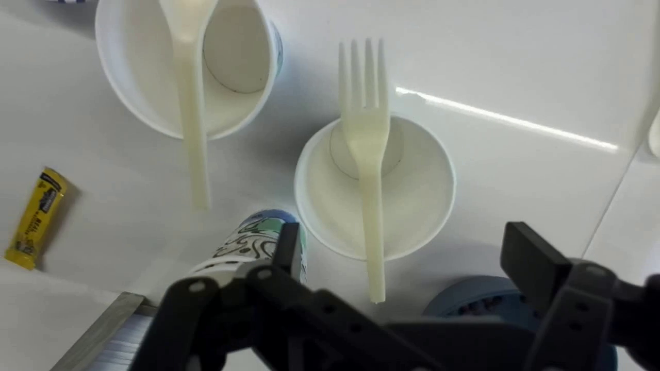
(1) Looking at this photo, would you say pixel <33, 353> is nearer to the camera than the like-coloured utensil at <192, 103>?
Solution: no
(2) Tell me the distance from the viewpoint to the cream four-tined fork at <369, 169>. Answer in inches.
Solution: 7 in
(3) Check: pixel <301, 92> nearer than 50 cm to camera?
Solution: yes
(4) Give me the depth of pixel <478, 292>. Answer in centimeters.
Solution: 31 cm
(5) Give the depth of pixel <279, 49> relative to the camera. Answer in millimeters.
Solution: 260 mm
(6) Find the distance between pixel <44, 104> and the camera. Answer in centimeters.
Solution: 31 cm
